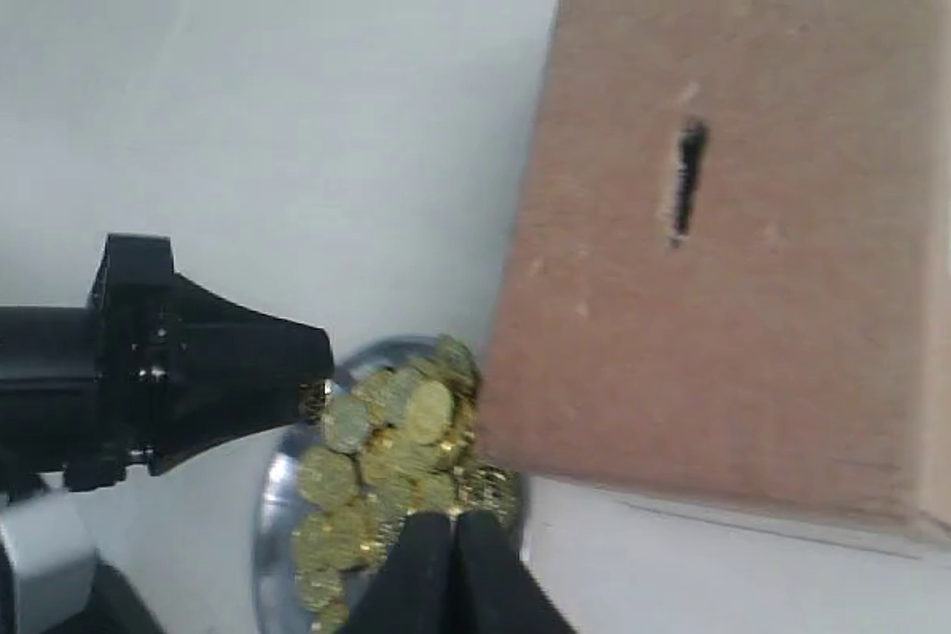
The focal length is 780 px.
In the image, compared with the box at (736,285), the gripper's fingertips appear lower.
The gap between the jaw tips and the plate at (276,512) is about 375 mm.
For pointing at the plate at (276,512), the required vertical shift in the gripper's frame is down.
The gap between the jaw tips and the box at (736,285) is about 144 mm.
